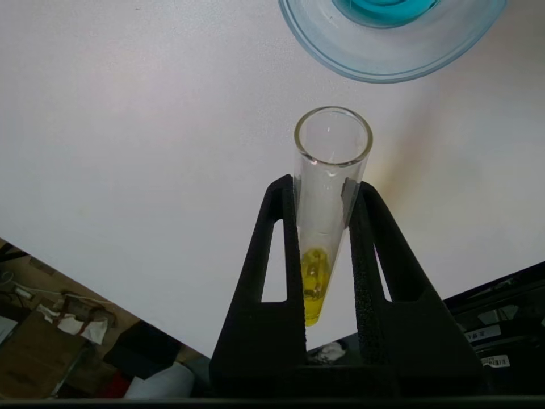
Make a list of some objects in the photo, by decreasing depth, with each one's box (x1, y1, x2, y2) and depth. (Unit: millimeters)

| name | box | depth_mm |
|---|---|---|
| black box | [104, 321, 182, 379] | 1971 |
| clear glass bowl | [279, 0, 506, 83] | 188 |

